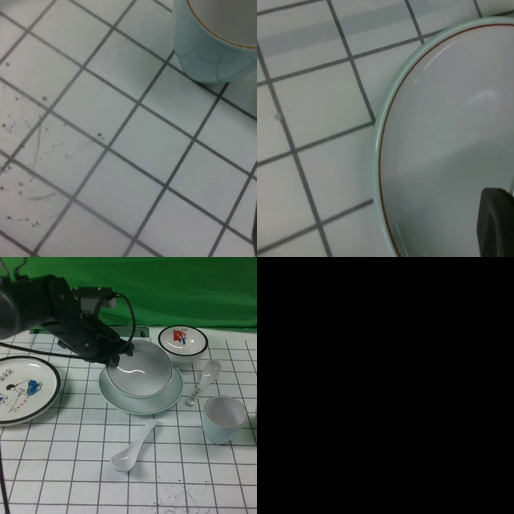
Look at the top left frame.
Q: So how far away from us is pixel (194, 158) in this picture?
Options: 0.126 meters | 0.228 meters
A: 0.228 meters
Q: Compare the depth of pixel (239, 92) and the cup @ (230, 43). Which is farther?
Options: pixel (239, 92) | the cup @ (230, 43)
A: pixel (239, 92)
Q: Distance of pixel (152, 215) from the lens?
Options: 0.146 meters | 0.215 meters
A: 0.215 meters
